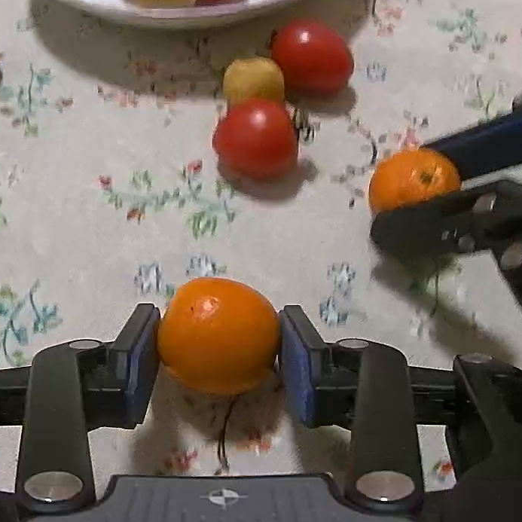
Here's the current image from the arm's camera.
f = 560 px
Teleop here, how wide is the orange mandarin so I can set the jaws?
A) 0.7 inches B) 1.3 inches
-> B) 1.3 inches
